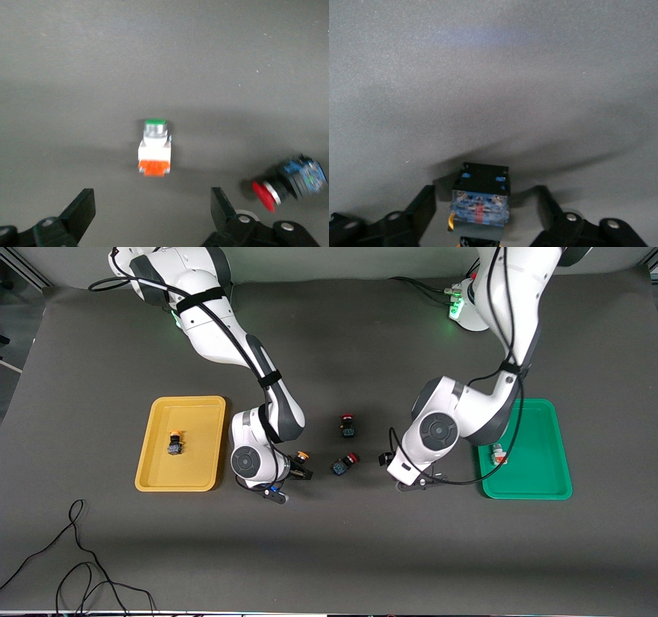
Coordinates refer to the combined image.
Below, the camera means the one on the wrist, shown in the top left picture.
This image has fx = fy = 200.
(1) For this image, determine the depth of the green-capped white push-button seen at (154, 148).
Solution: 0.225 m
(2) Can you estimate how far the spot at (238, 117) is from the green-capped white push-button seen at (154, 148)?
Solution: 0.110 m
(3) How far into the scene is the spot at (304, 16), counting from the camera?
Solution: 0.215 m
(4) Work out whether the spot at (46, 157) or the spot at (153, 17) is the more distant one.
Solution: the spot at (46, 157)
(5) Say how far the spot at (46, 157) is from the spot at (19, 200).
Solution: 0.082 m
